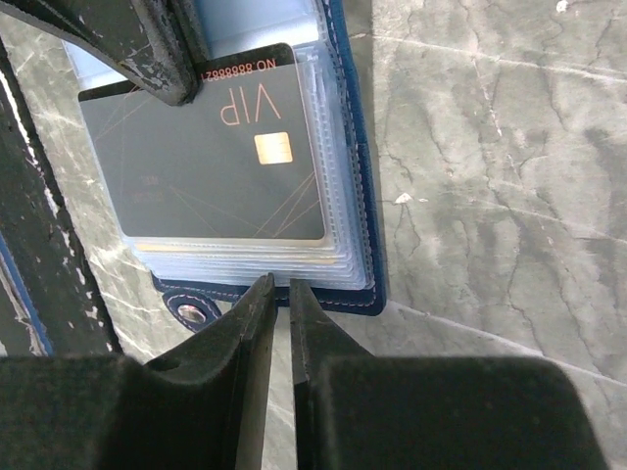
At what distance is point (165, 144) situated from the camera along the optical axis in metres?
0.134

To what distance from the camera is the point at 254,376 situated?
0.087 metres

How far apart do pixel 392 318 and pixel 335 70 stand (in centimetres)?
8.1

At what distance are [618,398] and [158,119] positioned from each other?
0.158 metres

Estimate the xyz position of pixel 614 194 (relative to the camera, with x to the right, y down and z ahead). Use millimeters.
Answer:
(73, -10, 105)

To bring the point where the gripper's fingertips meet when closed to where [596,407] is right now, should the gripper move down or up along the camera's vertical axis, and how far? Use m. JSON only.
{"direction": "down", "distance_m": 0.033}

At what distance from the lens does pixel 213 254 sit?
147mm

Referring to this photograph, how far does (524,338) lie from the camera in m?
0.128

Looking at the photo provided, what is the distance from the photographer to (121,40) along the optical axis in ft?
0.350

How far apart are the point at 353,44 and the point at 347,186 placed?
39 millimetres

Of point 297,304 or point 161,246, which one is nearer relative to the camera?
point 297,304

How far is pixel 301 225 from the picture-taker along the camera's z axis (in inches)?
5.03

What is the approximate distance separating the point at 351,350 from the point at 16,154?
20.3cm

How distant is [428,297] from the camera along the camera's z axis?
13.6 cm

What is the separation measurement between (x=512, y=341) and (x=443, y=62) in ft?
0.273

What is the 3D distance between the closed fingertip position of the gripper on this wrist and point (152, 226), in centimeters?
5.1

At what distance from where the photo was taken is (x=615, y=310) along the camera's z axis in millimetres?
114

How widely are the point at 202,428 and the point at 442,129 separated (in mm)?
96

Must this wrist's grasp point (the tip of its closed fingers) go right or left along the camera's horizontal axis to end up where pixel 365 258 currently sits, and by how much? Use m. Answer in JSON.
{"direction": "right", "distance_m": 0.027}

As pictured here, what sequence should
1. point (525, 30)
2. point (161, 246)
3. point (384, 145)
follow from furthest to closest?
1. point (161, 246)
2. point (384, 145)
3. point (525, 30)

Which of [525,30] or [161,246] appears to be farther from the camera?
[161,246]

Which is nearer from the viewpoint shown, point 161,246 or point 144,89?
point 144,89

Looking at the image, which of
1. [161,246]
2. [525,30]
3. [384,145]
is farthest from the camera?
[161,246]

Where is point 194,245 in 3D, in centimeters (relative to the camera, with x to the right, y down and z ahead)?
(-4.2, 0.4, 14.8)

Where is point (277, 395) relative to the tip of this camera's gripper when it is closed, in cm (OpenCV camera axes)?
(-0.4, 5.2, 3.6)

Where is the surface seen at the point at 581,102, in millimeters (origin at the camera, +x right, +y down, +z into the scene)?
(62, -31, 101)

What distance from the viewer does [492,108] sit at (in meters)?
0.109
